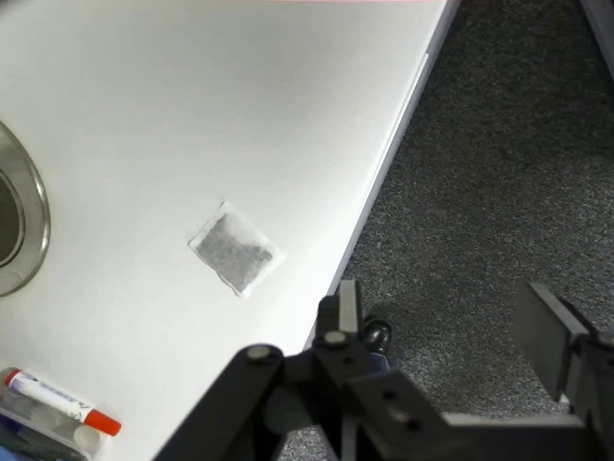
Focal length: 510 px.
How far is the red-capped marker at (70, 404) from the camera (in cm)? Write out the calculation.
Physical size ≈ 13.7 cm
Edges: (6, 375), (120, 428)
Apparent size = sqrt((120 - 6)^2 + (428 - 375)^2) = 126 px
Depth = focal length * physical size / apparent size = 510 * 13.7 / 126 = 55.5 cm
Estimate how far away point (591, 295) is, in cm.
144.2
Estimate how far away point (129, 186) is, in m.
0.492
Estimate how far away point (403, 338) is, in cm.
153.8
